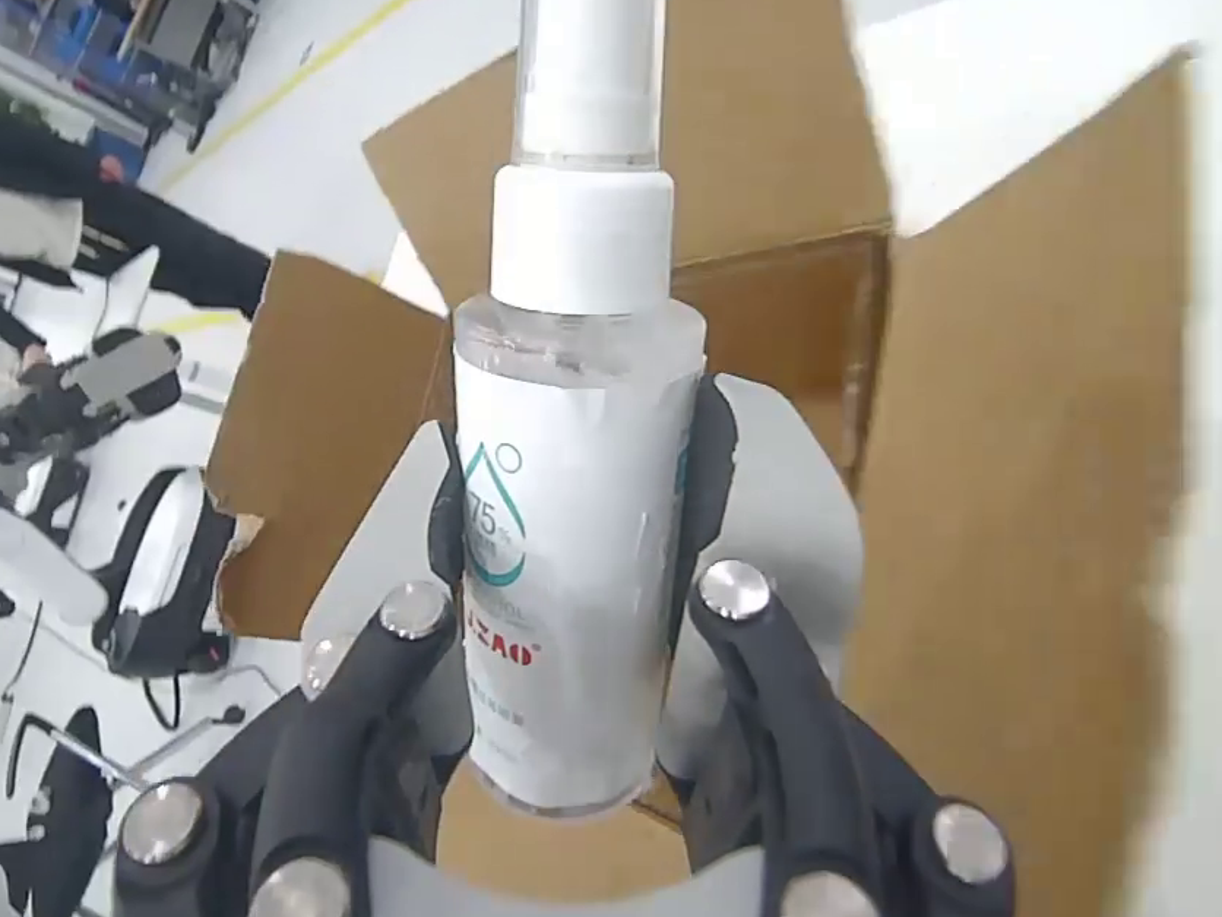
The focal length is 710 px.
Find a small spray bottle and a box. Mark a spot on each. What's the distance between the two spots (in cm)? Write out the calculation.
Small spray bottle: at (579, 367), depth ~ 10.2 cm
Box: at (988, 372), depth ~ 19.2 cm
Difference across the image ~ 11.5 cm
Depth difference = 19.2 - 10.2 = 9.0 cm
Straight-line distance = sqrt(difference across the image**2 + depth difference**2) = sqrt(11.5**2 + 9.0**2) = 14.6 cm
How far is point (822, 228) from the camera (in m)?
0.279
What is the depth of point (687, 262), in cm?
33.2
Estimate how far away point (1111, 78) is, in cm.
36.6
